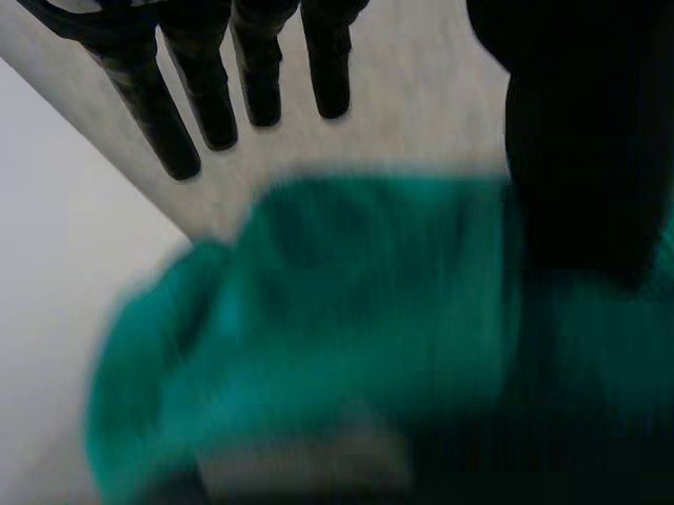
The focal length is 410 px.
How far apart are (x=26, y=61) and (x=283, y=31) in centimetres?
28.9

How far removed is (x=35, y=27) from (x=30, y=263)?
260 millimetres

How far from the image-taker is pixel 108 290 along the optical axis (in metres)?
0.447

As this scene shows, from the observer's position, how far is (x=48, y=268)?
0.446m

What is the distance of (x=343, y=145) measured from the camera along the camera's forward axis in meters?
0.509

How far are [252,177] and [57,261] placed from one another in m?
0.233

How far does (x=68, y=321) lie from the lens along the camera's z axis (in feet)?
1.433

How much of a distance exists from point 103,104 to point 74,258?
181 mm

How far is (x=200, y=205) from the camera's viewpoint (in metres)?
0.507

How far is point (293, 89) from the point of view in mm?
491

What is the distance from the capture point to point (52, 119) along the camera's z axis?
1.494 ft

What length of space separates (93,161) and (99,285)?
0.465 ft

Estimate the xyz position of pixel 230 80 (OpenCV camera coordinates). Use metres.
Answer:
(-0.127, -0.206, 0.483)

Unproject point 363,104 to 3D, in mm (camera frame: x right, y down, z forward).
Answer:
(31, -184, 502)

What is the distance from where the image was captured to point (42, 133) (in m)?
0.450

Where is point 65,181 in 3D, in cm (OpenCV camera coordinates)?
(-29.9, -8.2, 45.1)

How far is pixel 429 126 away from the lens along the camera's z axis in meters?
0.514

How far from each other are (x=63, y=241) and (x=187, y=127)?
187mm
